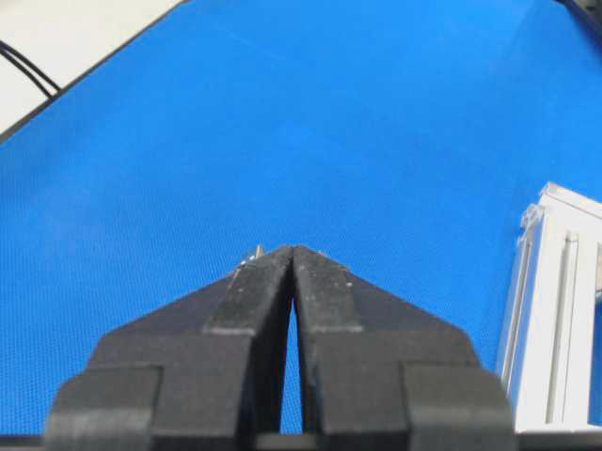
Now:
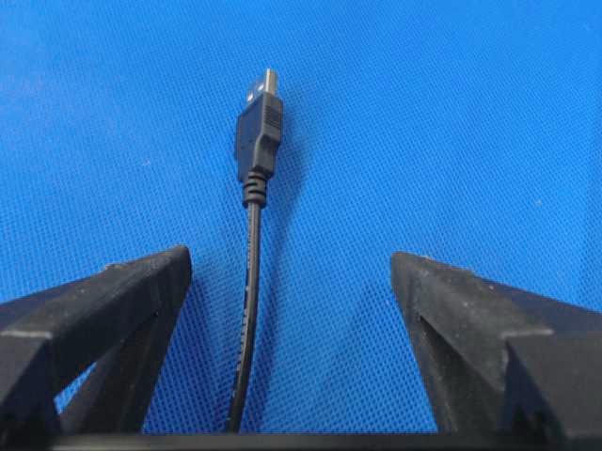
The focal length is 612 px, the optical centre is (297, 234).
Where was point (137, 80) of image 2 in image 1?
[163, 238]
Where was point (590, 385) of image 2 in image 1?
on the gripper
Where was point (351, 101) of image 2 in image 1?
hidden
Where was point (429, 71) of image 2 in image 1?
[373, 258]
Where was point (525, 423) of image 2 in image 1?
on the gripper
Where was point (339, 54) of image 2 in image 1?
[310, 237]
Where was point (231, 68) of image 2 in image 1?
[232, 237]
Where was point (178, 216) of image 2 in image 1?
hidden
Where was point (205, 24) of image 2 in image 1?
[217, 203]
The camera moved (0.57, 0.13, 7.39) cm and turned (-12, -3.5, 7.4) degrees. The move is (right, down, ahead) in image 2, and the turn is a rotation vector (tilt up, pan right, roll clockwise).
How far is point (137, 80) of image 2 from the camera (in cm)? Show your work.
In image 1: (163, 238)
Lens distortion: small
With the camera's turn undone = (163, 238) rotated by (12, 3.5, -7.4) degrees = (193, 124)
Parallax in x = 193 - 137 = 56 px
Pixels from centre = 193 - 297 = -104 px
Depth = (focal length * move right - pixels from centre * move ahead) / parallax = (612 * 0.57 - (-104) * 7.39) / 56 = (348.84 - (-768.56)) / 56 = 1117.4 / 56 = 20.0 cm
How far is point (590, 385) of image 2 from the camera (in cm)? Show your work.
In image 1: it moves with the camera, so can't triangulate
Depth by eye: about 7.9 cm
